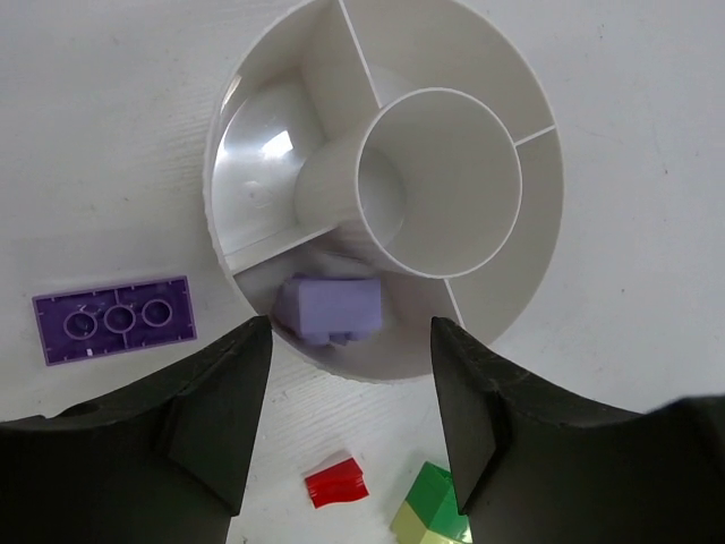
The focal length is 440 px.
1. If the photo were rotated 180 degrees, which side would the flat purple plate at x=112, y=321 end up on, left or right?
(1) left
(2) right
2
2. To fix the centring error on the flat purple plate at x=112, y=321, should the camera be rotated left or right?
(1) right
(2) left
2
